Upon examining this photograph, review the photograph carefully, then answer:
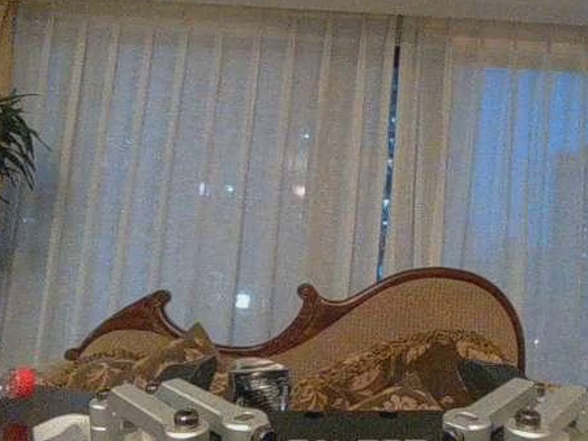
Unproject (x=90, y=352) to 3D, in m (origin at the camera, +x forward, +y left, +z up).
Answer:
(1.959, 0.779, -0.510)

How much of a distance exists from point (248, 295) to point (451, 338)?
124.9cm

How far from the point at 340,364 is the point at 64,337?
1681 mm

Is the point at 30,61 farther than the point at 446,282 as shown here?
Yes

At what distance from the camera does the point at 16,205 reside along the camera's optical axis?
2785 mm

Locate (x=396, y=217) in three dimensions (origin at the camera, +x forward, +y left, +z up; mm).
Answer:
(2586, -526, 15)

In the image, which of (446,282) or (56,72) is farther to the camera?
(56,72)

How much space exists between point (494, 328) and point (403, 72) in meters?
1.48

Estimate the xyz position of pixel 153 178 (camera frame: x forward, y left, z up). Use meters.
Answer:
(2.743, 0.740, 0.221)

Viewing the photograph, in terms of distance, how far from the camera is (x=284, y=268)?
2.61 meters

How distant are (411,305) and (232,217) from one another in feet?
3.83

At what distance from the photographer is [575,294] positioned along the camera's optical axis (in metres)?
2.42

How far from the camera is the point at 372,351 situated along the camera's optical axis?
165.8 cm

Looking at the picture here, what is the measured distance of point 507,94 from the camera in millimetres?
2629

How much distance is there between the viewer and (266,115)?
271.0cm

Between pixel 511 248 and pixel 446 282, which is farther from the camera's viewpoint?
pixel 511 248

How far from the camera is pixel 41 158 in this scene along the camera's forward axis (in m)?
2.81

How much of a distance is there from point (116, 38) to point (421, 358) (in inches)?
92.40

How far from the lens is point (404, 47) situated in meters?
2.71

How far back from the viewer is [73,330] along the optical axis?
2.67 metres

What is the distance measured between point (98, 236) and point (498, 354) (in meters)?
2.06
